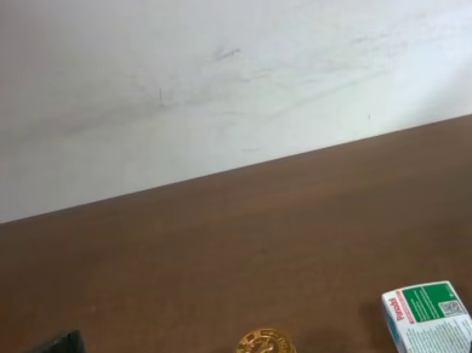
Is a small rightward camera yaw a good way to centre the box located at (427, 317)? yes
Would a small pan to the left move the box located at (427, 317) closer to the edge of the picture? yes
